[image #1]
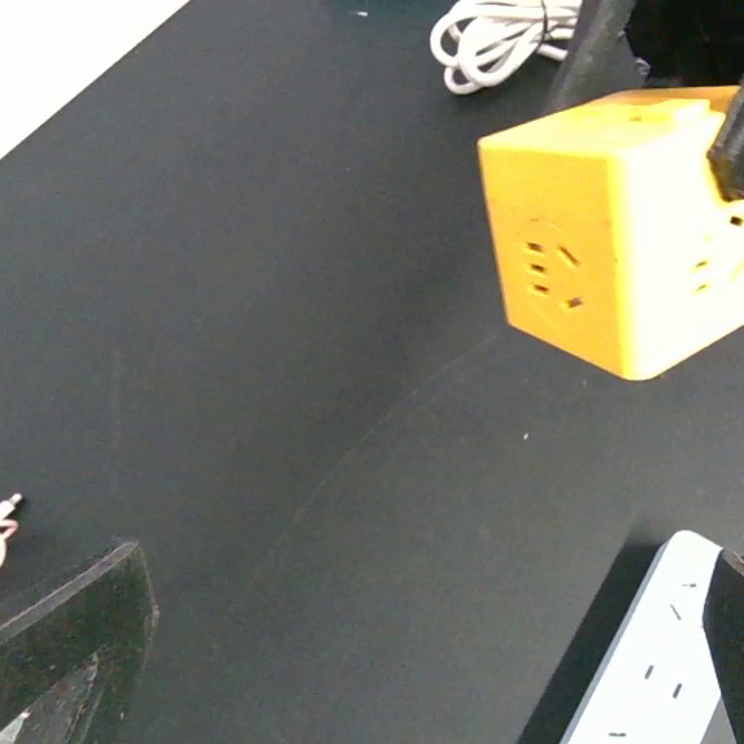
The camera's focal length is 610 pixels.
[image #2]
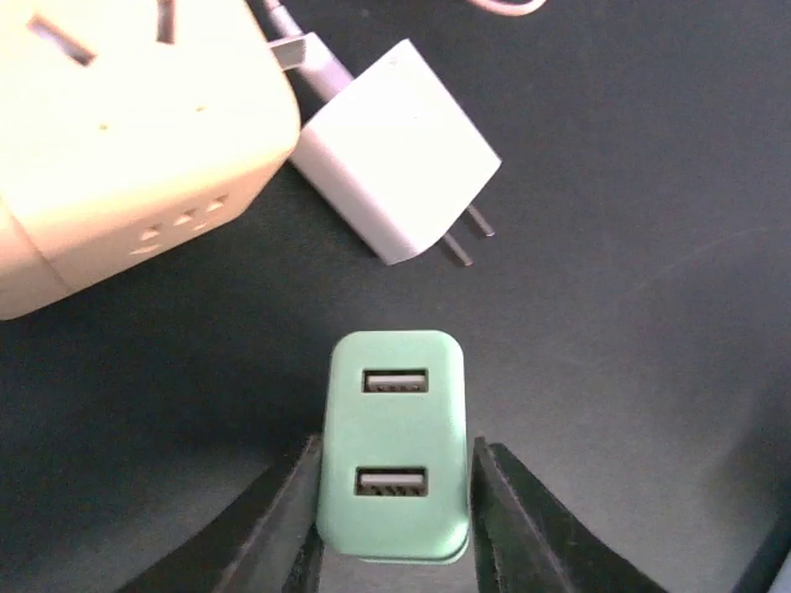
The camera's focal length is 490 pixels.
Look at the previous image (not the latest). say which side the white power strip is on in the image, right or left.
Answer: right
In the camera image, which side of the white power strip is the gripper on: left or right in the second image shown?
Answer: right
